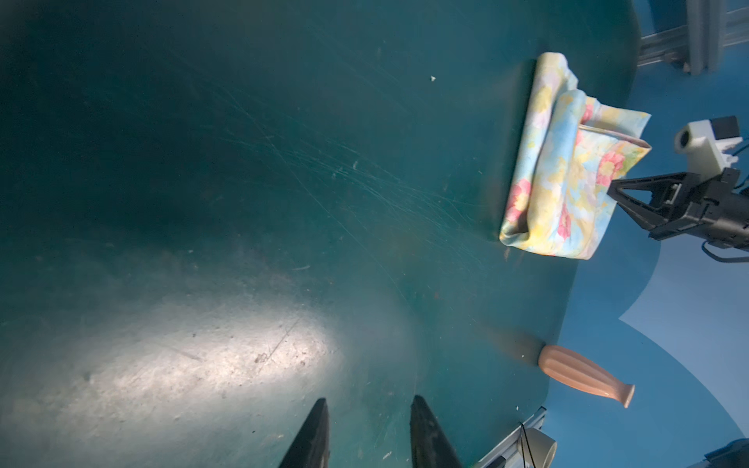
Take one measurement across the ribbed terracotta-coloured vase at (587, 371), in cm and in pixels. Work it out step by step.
Actual span ≈ 5.1 cm
Edges: (579, 389), (592, 362)
Span in pixels = √((592 − 579)² + (389 − 362)²) = 30 px
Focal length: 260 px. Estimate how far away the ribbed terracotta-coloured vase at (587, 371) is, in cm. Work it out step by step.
Depth = focal length × actual span / span in pixels = 260 × 5.1 / 30 = 44.2 cm
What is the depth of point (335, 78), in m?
0.15
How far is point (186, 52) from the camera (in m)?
0.11
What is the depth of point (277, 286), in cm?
15.9
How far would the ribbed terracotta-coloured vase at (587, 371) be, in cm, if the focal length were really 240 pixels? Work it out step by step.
Depth = focal length × actual span / span in pixels = 240 × 5.1 / 30 = 40.8 cm
